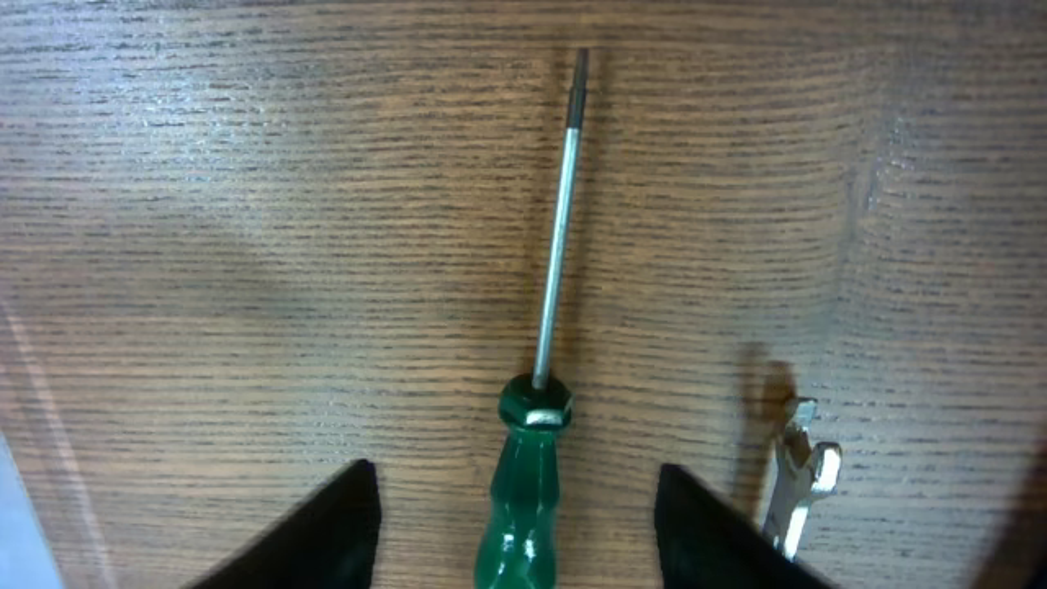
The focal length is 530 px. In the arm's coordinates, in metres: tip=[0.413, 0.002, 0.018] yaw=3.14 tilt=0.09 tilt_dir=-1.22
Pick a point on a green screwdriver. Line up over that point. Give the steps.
Green screwdriver: at (517, 550)
Spot straight below the gripper: (520, 434)
Gap right in the image ≈ 0.000 m
Gap up in the image ≈ -0.025 m
Image right, in the arm's axes = (cos(yaw), sin(yaw)) = (cos(3.14), sin(3.14)) = (-1.000, 0.002)
Image up, in the arm's axes = (-sin(yaw), cos(yaw)) = (-0.002, -1.000)
Move = gap right × image right + gap up × image up = 0.000 × (-1.000, 0.002) + (-0.025) × (-0.002, -1.000) = (0.000, 0.025) m
Target = tip + move = (0.413, 0.002) + (0.000, 0.025) = (0.413, 0.027) m
Distance to move = √(0.000² + 0.025²) = 0.025 m
Lined up before moving (within 0.02 m)? 0.025 ≥ 0.02, so no
